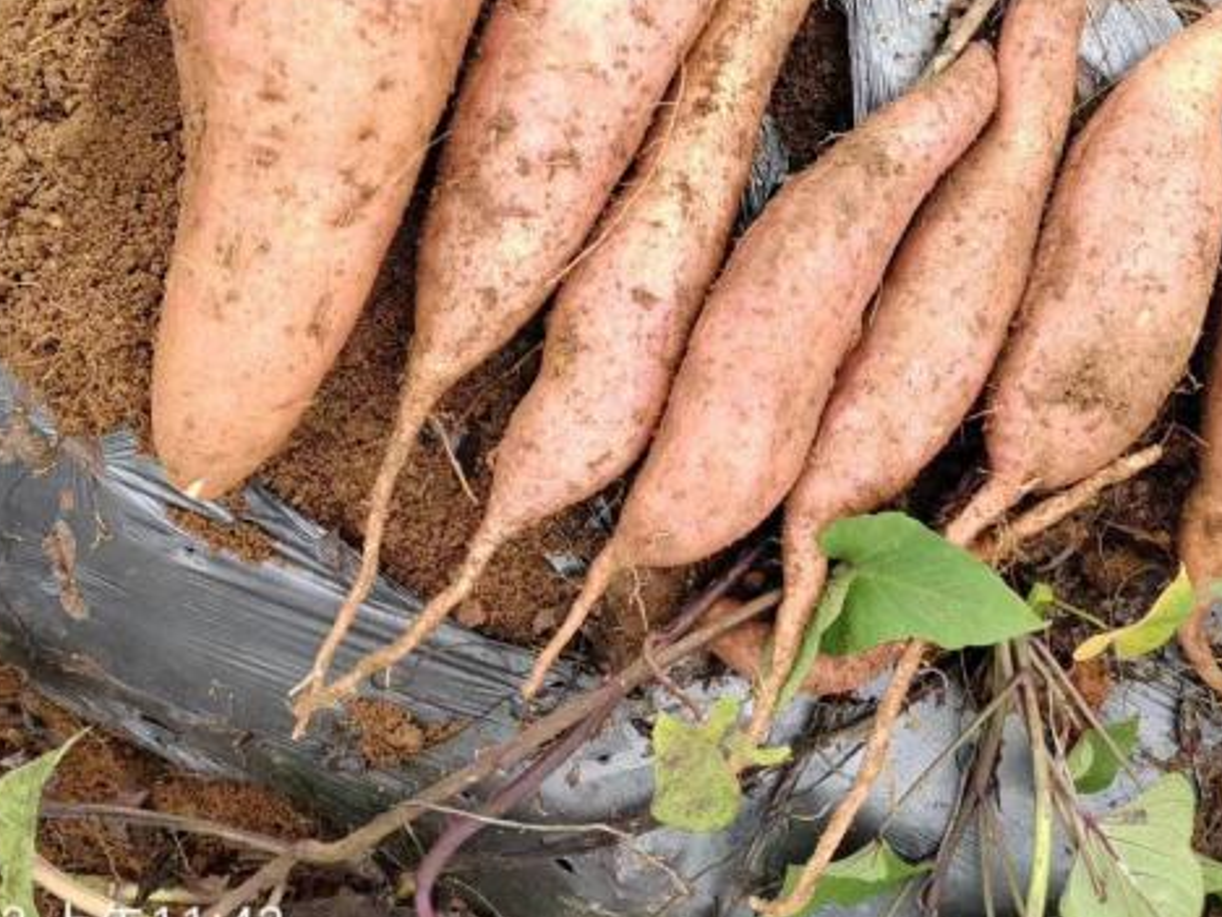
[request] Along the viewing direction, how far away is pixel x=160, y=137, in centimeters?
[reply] 49.6 cm
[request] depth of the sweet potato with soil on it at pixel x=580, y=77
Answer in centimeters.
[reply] 47.7 cm
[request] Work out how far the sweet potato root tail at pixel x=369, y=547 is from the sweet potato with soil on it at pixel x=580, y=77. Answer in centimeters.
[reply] 14.5 cm
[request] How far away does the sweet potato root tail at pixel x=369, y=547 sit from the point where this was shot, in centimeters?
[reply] 47.3 cm
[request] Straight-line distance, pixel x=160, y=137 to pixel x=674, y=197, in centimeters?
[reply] 15.3 cm
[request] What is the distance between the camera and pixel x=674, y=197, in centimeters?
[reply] 49.3 cm
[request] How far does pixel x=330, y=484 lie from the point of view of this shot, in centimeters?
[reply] 50.6 cm
